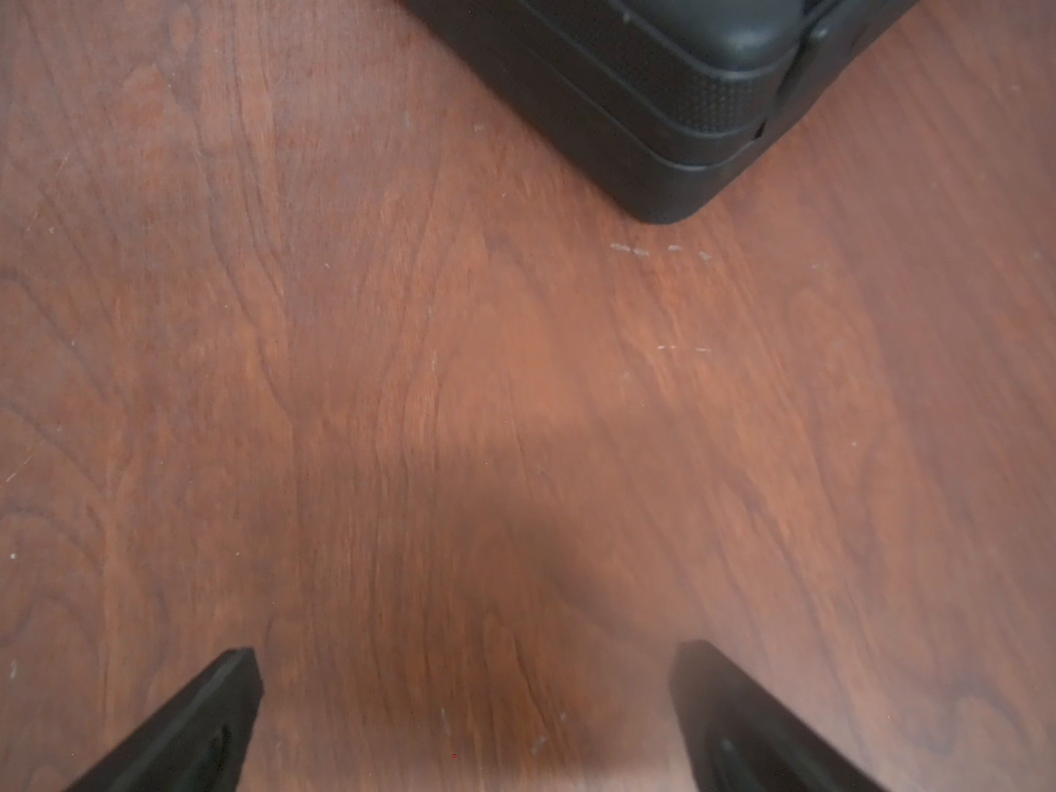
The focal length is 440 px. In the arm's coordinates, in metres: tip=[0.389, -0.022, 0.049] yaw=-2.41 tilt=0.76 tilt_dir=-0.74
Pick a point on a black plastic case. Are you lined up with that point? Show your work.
Black plastic case: at (662, 89)
Going straight down, the gripper lands at: (485, 620)
Error right in the image ≈ 0.049 m
Error up in the image ≈ 0.122 m
Image right, in the arm's axes = (cos(yaw), sin(yaw)) = (cos(-2.41), sin(-2.41)) = (-0.744, -0.668)
Image up, in the arm's axes = (-sin(yaw), cos(yaw)) = (0.668, -0.744)
Move = error right × image right + error up × image up = 0.049 × (-0.744, -0.668) + 0.122 × (0.668, -0.744) = (0.045, -0.123) m
Goal = tip + move = (0.389, -0.022) + (0.045, -0.123) = (0.434, -0.145) m
Distance to move = √(0.045² + (-0.123)²) = 0.131 m
Lined up (within 0.02 m)? 0.131 ≥ 0.02, so no
